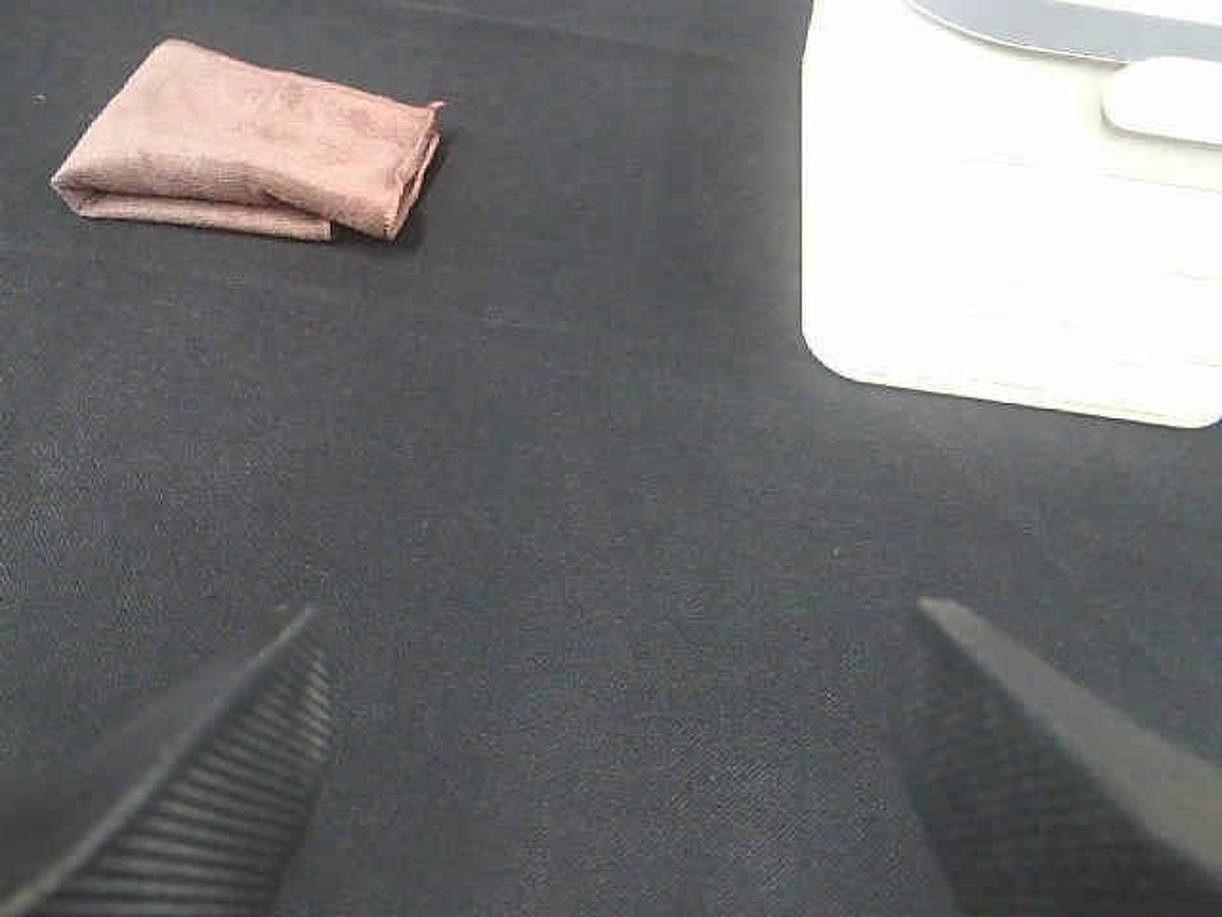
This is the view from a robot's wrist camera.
- Give the depth of the white container relative to the camera. I need it in meters. Answer in JSON.
- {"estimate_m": 0.341}
- how long the towel is in meters? Answer in JSON.
- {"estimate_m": 0.152}
- From the towel @ (249, 144), how far is the white container @ (1011, 209) in meters? Answer in JSON.
- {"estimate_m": 0.323}
